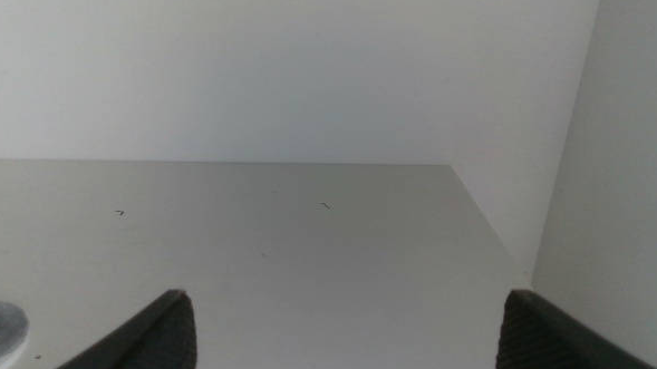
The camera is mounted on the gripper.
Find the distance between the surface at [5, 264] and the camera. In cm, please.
43.6 cm
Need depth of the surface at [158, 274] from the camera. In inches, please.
16.9 in
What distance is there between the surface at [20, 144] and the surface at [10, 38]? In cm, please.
13.5 cm
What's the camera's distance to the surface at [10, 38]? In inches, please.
23.1 in
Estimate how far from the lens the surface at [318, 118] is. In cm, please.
64.3 cm
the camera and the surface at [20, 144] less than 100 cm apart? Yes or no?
yes
